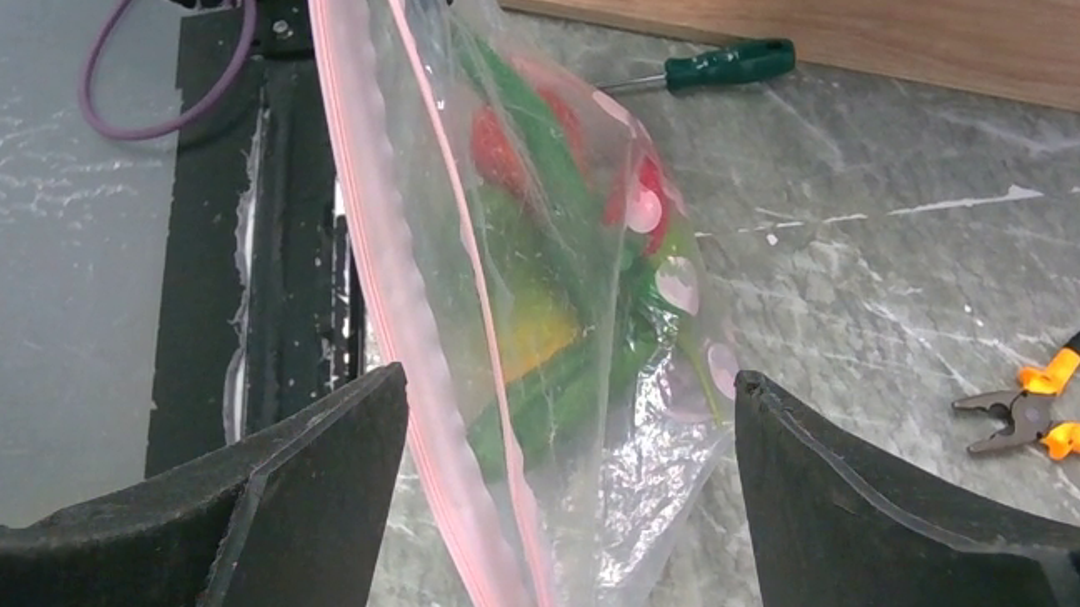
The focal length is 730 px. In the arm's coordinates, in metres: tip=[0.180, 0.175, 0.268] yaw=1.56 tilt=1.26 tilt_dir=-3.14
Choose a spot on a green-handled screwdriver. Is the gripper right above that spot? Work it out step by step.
Green-handled screwdriver: pixel (759, 59)
Going straight down, the gripper lands at: (597, 513)
Error right in the picture ≈ 0.106 m
Error up in the picture ≈ 0.287 m
Picture right, in the arm's axes = (cos(yaw), sin(yaw)) = (cos(1.56), sin(1.56)) = (0.011, 1.000)
Picture up, in the arm's axes = (-sin(yaw), cos(yaw)) = (-1.000, 0.011)
Move = error right × picture right + error up × picture up = 0.106 × (0.011, 1.000) + 0.287 × (-1.000, 0.011) = (-0.286, 0.109) m
New position = tip + move = (0.180, 0.175) + (-0.286, 0.109) = (-0.106, 0.284) m
Distance to move = √((-0.286)² + 0.109²) = 0.306 m
Lined up (within 0.02 m)? 0.306 ≥ 0.02, so no
